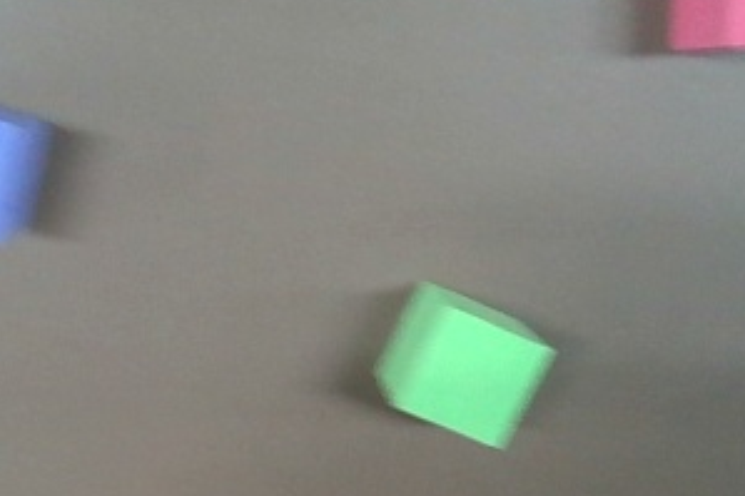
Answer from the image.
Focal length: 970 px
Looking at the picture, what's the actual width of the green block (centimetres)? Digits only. 8.4
